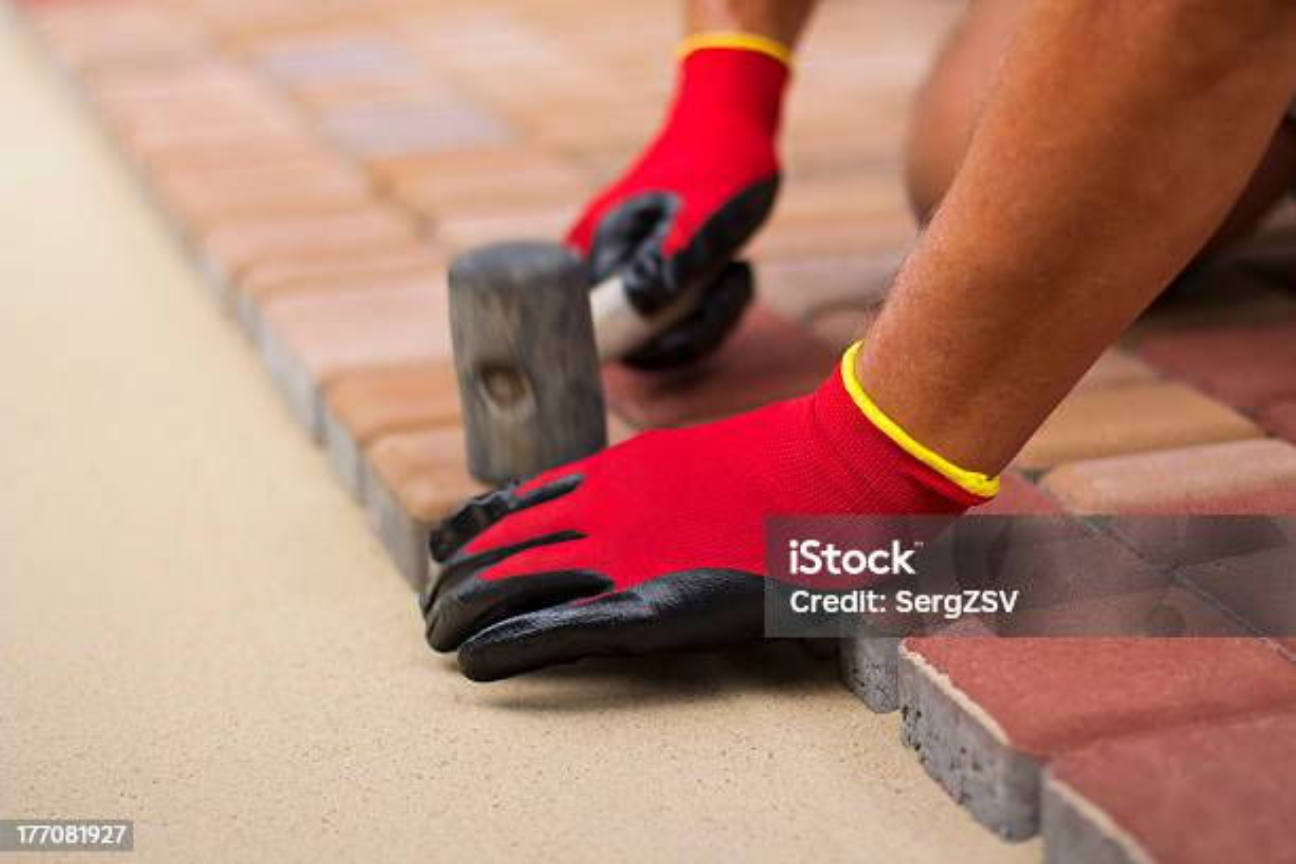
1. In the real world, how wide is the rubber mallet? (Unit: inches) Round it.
4 inches
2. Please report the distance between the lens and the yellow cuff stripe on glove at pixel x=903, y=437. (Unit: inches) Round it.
43 inches
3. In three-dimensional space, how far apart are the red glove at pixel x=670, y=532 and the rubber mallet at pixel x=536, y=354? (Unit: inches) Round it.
5 inches
